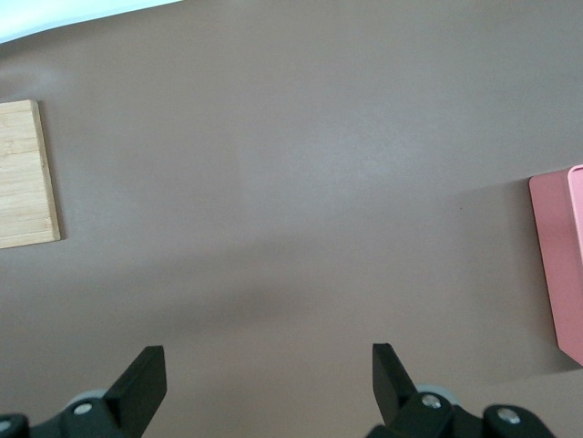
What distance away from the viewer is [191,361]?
24.14 inches

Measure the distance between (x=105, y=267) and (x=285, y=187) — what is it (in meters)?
0.34

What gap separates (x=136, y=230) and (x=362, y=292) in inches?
15.77

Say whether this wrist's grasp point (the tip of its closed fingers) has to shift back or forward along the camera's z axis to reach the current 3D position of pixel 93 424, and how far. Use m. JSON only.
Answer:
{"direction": "back", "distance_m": 0.067}

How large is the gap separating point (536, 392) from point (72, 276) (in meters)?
0.82

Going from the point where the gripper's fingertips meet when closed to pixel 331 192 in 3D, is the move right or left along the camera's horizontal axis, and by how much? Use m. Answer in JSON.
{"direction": "right", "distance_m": 0.073}

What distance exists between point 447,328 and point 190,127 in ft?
1.81

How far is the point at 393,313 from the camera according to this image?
59.7 cm

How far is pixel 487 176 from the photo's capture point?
0.58 meters

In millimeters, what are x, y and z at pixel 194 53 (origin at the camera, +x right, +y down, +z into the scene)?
(-166, -278, 585)

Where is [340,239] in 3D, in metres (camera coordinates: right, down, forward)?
(0.078, 0.032, 0.594)

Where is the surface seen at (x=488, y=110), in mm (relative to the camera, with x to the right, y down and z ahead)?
(320, -180, 574)

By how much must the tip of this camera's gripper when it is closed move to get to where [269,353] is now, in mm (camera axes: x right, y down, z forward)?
(-32, 170, 444)

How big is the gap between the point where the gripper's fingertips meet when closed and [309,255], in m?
0.43

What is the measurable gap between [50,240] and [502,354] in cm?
79.5

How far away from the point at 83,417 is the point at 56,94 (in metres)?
0.66

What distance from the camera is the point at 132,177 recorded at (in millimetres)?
599

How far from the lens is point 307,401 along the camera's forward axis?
0.61m

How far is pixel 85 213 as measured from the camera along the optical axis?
605 mm

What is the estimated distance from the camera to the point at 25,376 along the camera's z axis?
0.62 m

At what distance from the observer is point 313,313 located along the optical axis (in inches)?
23.70

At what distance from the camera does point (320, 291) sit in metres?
0.60
